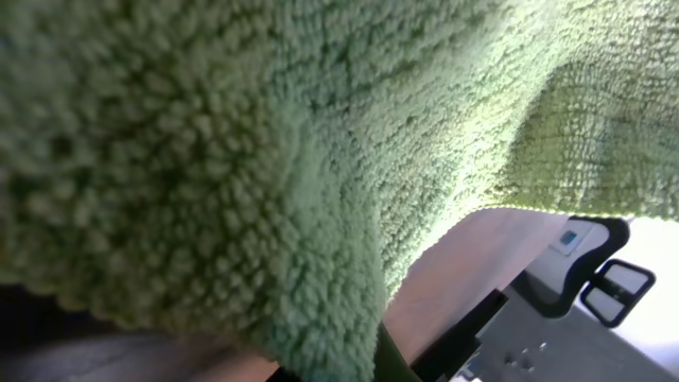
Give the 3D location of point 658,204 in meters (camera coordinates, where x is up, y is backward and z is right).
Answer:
(-0.004, -0.104, 0.096)

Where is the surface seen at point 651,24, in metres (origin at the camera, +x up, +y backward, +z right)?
(0.048, -0.097, 0.088)

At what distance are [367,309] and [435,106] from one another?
42 millimetres

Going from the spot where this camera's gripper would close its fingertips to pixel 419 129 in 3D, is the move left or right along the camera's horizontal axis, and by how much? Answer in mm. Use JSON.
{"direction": "right", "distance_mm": 17}

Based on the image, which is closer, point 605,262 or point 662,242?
point 605,262

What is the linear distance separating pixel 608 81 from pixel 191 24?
121mm

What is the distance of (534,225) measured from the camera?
0.33 metres

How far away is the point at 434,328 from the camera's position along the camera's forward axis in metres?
0.27

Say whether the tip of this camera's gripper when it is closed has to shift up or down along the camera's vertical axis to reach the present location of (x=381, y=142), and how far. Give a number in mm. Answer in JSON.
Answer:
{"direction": "up", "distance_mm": 43}

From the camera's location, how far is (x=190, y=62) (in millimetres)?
36

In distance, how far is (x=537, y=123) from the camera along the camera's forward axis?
0.11m

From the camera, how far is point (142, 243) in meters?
0.04

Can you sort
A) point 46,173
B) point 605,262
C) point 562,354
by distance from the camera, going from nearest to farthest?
1. point 46,173
2. point 605,262
3. point 562,354

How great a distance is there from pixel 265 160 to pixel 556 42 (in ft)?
0.30

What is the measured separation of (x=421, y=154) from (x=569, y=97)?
0.216ft

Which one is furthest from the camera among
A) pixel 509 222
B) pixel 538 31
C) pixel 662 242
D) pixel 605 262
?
pixel 662 242

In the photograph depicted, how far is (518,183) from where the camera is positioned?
0.12 m

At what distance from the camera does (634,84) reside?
10.4cm

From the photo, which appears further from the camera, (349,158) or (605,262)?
(605,262)

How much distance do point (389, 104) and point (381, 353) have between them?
4.5cm

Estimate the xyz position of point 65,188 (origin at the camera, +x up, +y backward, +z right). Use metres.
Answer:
(0.000, -0.034, -0.028)

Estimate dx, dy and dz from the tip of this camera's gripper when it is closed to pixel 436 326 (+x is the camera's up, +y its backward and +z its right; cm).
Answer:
(-7.2, -17.4, 7.5)

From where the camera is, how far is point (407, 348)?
237mm

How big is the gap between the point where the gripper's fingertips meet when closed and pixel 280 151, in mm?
61

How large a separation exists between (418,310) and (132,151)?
0.597ft

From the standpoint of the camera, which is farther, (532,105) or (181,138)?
(532,105)

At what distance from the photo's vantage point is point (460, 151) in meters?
0.09
